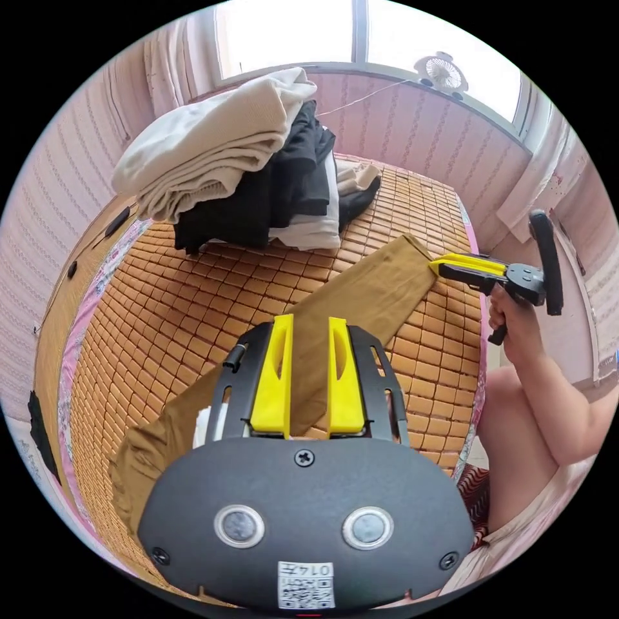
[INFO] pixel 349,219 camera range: 13.2 inches
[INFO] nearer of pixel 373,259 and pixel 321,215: pixel 321,215
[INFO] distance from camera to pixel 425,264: 11.7 inches
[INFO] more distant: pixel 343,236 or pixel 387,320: pixel 343,236
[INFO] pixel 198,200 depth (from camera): 7.7 inches
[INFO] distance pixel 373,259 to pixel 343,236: 3.1 inches
